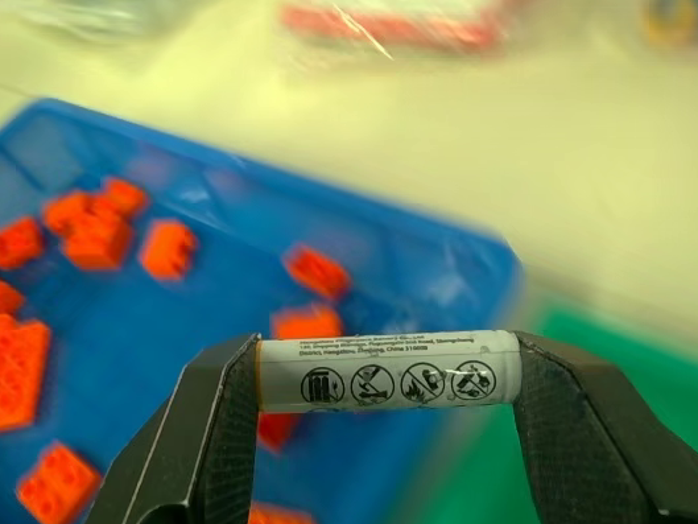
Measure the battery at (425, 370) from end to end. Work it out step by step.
Physical size ≈ 4.7 cm
Endpoints: (260, 378), (521, 366)
Size in pixels = sqrt((521 - 260)^2 + (378 - 366)^2) = 261 px
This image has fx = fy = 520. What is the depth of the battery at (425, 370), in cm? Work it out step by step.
Distance = focal length * physical size / size in pixels = 520 * 4.7 / 261 = 9.4 cm
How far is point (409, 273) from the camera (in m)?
0.225
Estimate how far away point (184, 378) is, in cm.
7.7
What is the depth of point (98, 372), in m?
0.269
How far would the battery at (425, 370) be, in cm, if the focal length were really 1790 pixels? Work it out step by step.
Distance = focal length * physical size / size in pixels = 1790 * 4.7 / 261 = 32.2 cm
